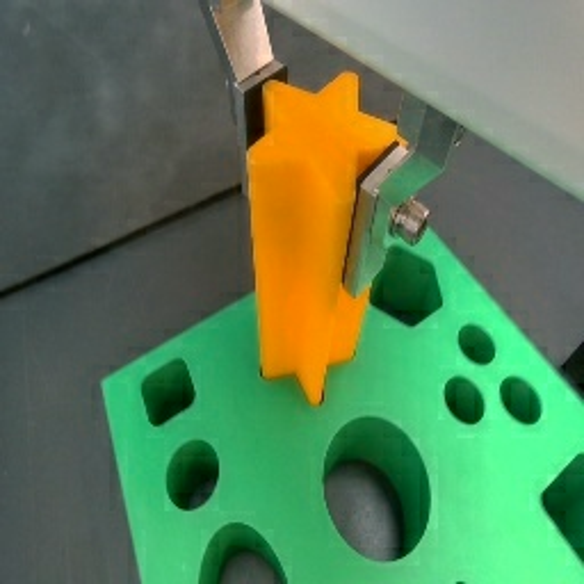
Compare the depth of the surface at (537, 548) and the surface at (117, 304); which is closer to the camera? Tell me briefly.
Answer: The surface at (537, 548) is the nearer one.
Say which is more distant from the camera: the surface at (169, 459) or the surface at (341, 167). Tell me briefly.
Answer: The surface at (169, 459), by depth.
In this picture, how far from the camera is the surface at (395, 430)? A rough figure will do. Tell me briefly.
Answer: Its depth is about 0.19 meters.
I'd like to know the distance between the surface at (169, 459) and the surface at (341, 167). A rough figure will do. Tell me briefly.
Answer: approx 0.14 meters
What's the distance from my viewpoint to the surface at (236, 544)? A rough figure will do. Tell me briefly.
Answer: It's 0.19 meters away.
